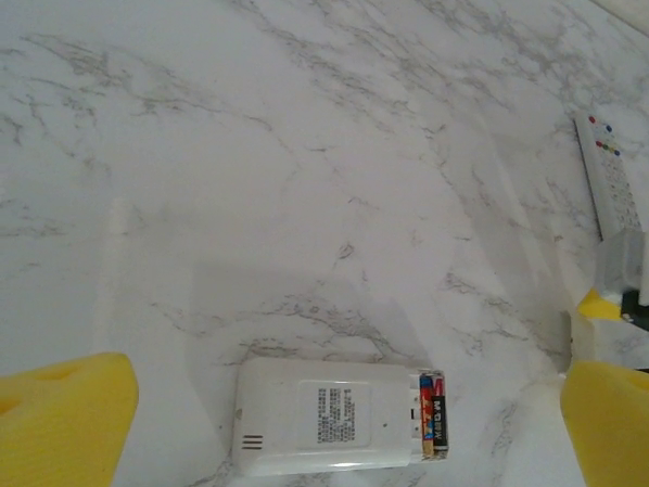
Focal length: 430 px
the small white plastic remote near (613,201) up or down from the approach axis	down
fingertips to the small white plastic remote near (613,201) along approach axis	31.8 centimetres
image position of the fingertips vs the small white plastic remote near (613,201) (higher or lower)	lower
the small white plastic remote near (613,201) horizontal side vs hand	right
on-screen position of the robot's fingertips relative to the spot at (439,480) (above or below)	above
